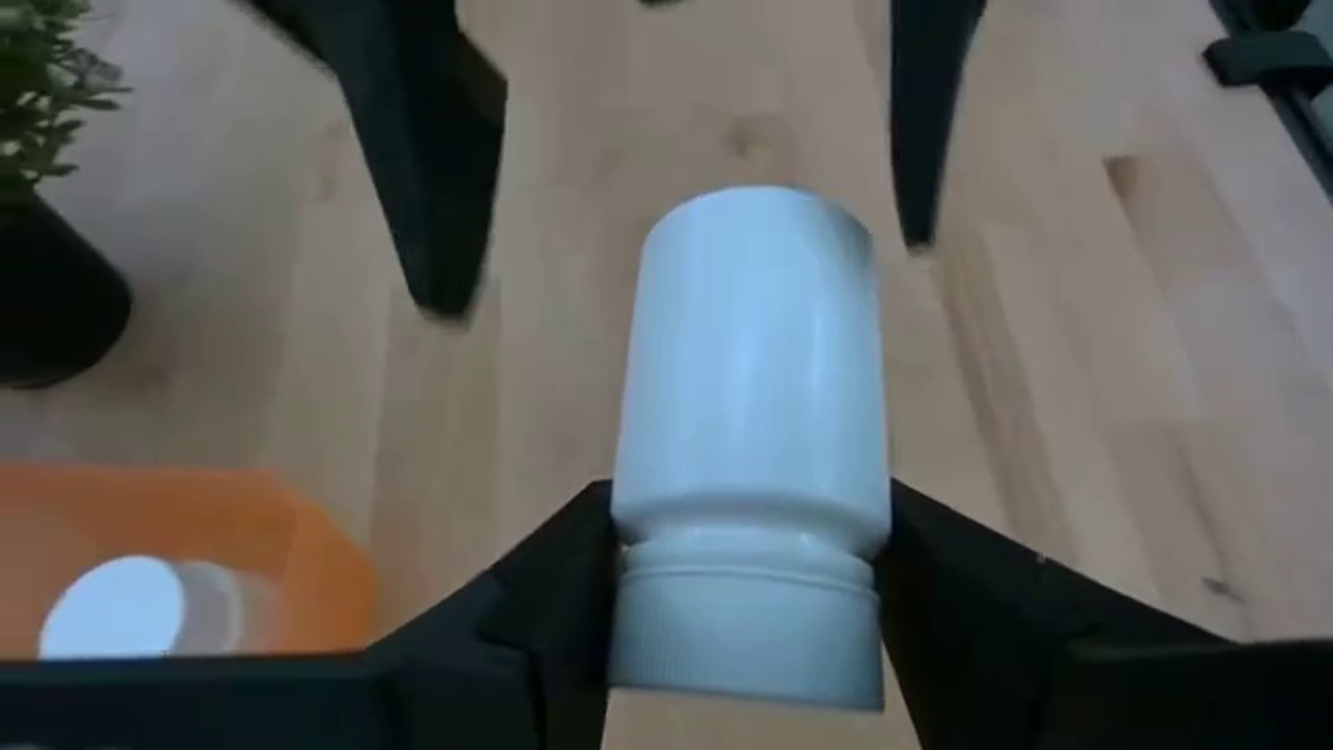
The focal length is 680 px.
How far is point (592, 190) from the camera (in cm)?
30.9
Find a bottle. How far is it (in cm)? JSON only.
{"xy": [752, 455], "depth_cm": 8.4}
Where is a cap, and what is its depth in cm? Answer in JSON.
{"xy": [742, 634], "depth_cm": 7.8}
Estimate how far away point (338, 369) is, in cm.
27.8
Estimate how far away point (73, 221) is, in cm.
31.3
